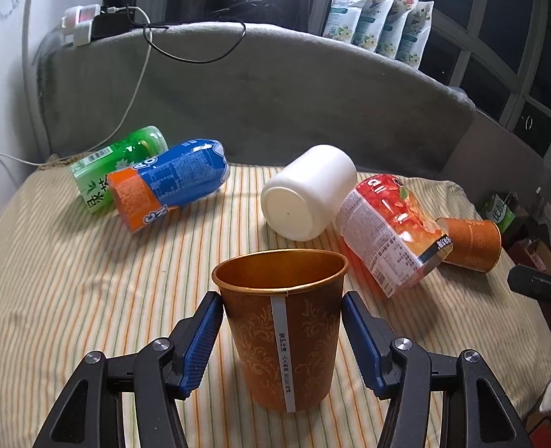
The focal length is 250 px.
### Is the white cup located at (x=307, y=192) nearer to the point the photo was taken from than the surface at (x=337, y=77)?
Yes.

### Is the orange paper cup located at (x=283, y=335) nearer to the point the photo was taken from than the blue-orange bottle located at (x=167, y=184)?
Yes.

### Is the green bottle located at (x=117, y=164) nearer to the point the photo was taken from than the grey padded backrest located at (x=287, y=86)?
Yes.

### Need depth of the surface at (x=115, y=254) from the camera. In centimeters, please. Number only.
20.3

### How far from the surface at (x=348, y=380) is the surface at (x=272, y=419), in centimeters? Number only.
6.5

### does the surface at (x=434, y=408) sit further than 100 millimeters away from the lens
Yes.

